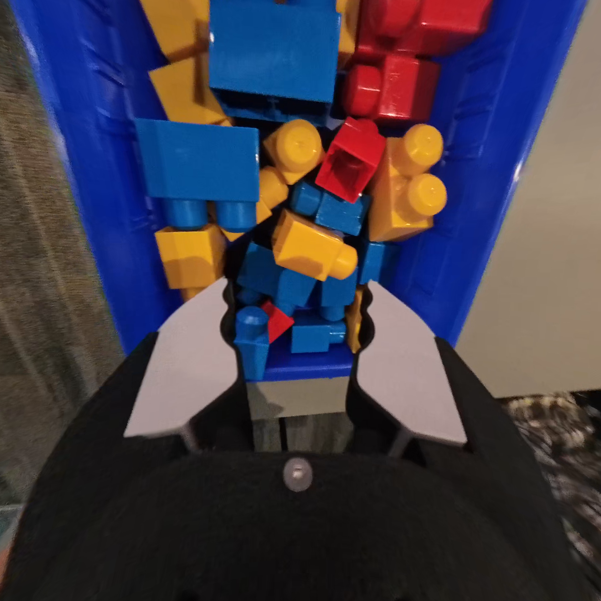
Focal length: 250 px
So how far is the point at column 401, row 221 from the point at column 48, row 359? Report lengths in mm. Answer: That's roughly 1466 millimetres.
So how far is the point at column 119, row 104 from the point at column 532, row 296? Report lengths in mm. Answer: That's roughly 422 millimetres.
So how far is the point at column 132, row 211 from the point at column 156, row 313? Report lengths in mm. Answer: That's roughly 65 millimetres.
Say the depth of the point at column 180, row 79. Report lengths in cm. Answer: Somewhere near 14.7 centimetres.
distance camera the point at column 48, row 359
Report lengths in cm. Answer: The point at column 48, row 359 sits about 105.9 centimetres away.
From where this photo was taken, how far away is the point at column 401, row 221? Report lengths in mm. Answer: I'd say 173 millimetres.
